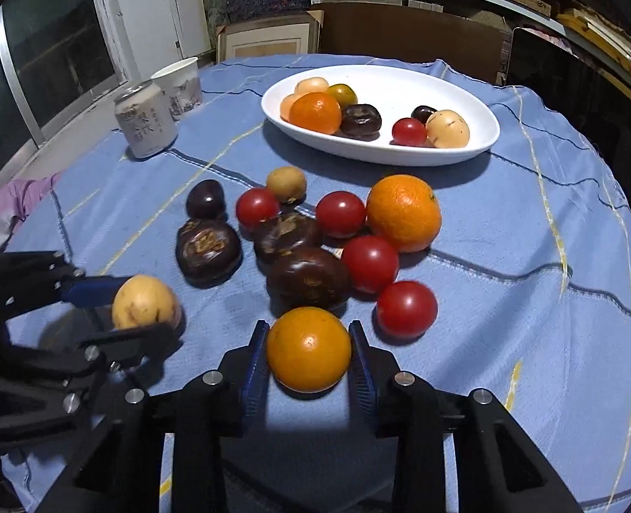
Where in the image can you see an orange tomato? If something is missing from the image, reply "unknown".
<308, 348>

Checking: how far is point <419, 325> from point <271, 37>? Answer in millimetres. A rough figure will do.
1485 millimetres

